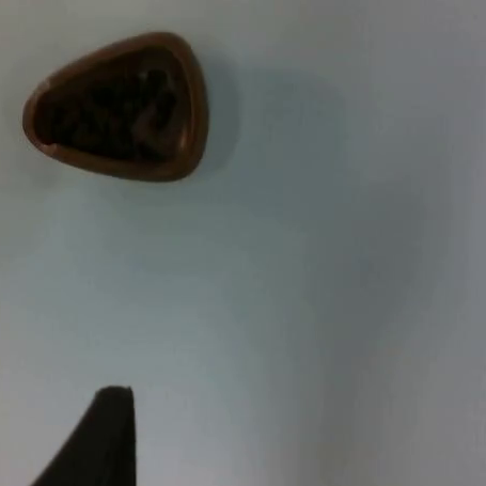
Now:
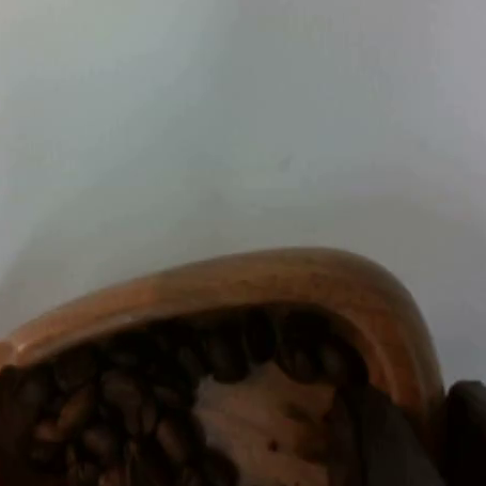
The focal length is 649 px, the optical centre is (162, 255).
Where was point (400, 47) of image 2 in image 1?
out of view
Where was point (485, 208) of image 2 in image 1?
[278, 6]
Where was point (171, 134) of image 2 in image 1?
out of view
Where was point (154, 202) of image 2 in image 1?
out of view
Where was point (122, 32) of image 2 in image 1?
out of view
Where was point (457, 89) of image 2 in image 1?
out of view
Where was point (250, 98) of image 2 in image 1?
out of view
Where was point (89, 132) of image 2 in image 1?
out of view
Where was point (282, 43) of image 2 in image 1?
out of view
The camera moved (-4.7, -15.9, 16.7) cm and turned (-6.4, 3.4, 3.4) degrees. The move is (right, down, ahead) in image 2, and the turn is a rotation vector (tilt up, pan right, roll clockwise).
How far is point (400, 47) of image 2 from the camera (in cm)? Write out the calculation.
Same point in image 1: out of view, so can't triangulate
Estimated depth ~ 15.6 cm
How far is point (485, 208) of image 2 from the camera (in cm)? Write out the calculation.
Same point in image 1: (278, 6)
Lens distortion: small
Corrected for the turn = (278, 6) rotated by (6.4, -3.4, -3.4) degrees = (226, -84)
Disparity in y = -84 - 208 = -292 px
Pixels from centre = -84 - 255 = -339 px
Depth = (focal length * move down - pixels from centre * move ahead) / disparity = (649 * (-15.9) - (-339) * 16.7) / (-292) = (-10319.1 - (-5661.3)) / (-292) = -4657.8 / (-292) = 16.0 cm
